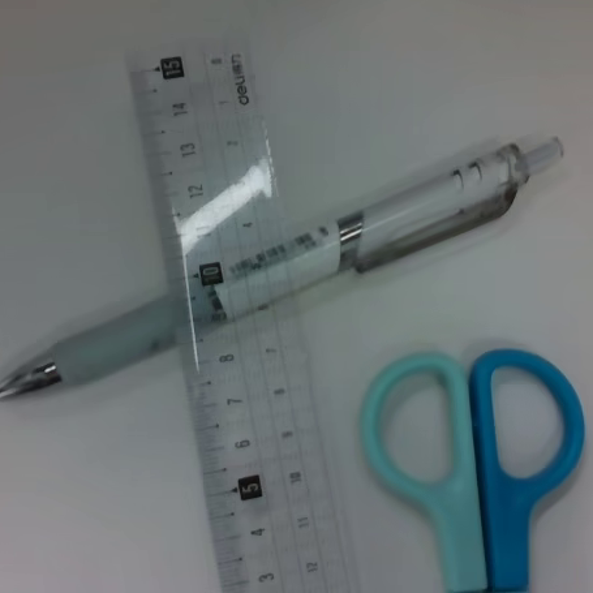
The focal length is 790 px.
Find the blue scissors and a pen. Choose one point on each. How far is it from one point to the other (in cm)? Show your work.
Blue scissors: pixel (485, 557), depth ≈ 17.7 cm
Pen: pixel (441, 207), depth ≈ 19.3 cm
Gap across the image ≈ 8.0 cm
Depth gap = 19.3 - 17.7 = 1.6 cm
Straight-line distance = sqrt(gap across the image^2 + depth gap^2) = sqrt(8.0^2 + 1.6^2) = 8.2 cm
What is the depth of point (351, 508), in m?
0.182
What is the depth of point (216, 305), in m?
0.189
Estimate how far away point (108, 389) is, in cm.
18.5
